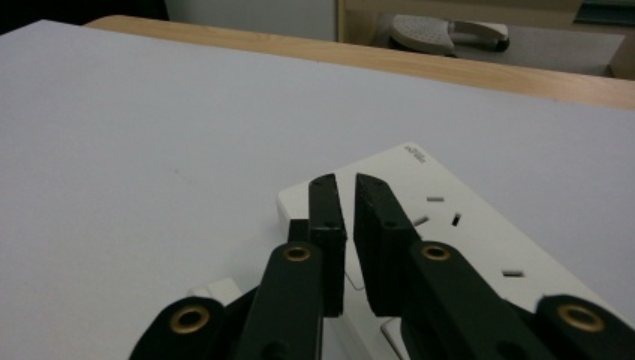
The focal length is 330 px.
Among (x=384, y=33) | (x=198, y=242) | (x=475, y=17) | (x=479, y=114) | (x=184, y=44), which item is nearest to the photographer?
(x=198, y=242)

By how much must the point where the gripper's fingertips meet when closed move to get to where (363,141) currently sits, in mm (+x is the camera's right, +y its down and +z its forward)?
(23, -33, 112)

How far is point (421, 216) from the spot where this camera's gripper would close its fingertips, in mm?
51

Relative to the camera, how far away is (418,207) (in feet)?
0.490

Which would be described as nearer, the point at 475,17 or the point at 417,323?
the point at 417,323

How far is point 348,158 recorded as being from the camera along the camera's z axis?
0.699 ft

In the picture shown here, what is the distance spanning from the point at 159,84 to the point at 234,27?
52.86 inches

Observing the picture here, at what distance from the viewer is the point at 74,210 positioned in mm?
190

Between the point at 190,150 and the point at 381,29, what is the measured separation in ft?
6.148

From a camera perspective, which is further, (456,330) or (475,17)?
(475,17)

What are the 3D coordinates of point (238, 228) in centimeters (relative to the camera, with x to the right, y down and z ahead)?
(-4.2, 2.6, 17.6)

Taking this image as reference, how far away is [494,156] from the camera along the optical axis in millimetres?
208

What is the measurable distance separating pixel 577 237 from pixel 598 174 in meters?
0.057

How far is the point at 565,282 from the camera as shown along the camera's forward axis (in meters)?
0.120

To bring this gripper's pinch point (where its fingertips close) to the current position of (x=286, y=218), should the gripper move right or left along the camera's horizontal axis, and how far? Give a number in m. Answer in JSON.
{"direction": "left", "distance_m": 0.023}

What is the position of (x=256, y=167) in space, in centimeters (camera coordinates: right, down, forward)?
(-3.9, -0.8, 21.0)

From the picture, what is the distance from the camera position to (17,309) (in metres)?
0.148

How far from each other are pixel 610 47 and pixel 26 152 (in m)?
2.339

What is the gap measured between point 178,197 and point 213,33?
31.9 cm

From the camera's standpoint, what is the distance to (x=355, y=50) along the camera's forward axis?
0.373 metres

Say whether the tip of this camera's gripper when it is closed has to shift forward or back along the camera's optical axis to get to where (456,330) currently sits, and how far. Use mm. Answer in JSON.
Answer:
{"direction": "back", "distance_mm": 65}

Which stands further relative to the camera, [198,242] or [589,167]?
[589,167]

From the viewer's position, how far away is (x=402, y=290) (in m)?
0.070

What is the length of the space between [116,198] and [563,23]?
1405 mm

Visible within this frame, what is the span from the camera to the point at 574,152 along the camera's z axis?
0.208 meters

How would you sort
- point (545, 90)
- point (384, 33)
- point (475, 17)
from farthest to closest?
point (384, 33) → point (475, 17) → point (545, 90)

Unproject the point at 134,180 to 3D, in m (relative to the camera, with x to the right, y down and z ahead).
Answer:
(-0.117, 0.001, 0.207)
